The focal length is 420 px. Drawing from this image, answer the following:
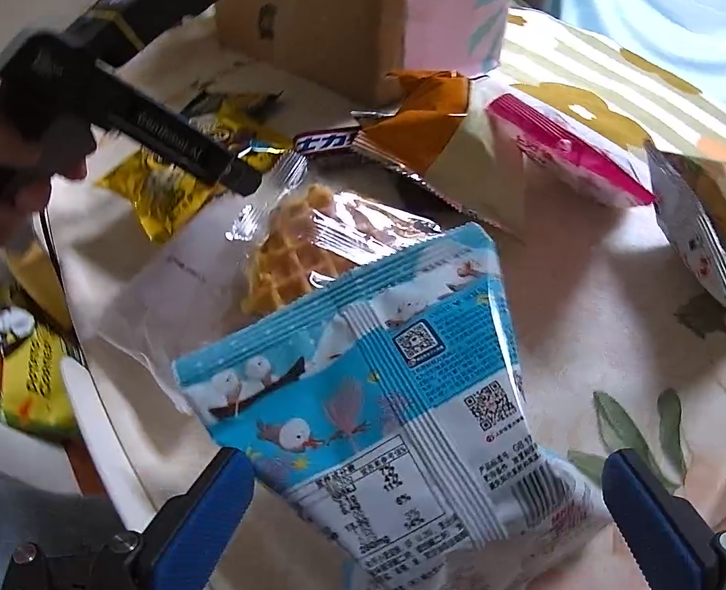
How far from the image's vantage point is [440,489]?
9.8 cm

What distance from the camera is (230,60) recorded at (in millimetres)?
415

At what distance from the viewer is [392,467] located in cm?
10.3

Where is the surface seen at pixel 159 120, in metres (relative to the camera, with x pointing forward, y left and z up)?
(0.150, 0.089, 0.075)

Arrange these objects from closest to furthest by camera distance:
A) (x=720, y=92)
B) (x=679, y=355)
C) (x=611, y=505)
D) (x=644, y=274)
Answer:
(x=611, y=505)
(x=679, y=355)
(x=644, y=274)
(x=720, y=92)

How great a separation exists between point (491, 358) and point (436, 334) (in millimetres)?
18

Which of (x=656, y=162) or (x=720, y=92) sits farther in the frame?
(x=720, y=92)

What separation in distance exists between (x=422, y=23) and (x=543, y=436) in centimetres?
29.3

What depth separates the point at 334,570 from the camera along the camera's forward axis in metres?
0.130

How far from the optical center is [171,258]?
18.6 cm

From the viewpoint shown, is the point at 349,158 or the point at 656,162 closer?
the point at 656,162

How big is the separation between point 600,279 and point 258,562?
0.222 meters

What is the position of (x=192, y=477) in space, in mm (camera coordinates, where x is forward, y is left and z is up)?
(153, 75, -74)

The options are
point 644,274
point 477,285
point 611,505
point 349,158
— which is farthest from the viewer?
point 349,158

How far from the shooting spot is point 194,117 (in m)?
0.320

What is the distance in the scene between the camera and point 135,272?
0.225 metres

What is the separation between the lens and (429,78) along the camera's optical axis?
0.226m

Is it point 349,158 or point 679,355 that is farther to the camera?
point 349,158

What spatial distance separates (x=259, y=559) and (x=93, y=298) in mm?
178

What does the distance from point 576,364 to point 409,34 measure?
258 mm

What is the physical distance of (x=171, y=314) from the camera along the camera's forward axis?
6.72 inches

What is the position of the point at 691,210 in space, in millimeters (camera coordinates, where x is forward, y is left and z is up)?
(173, -178, 53)

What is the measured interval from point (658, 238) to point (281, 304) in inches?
9.39
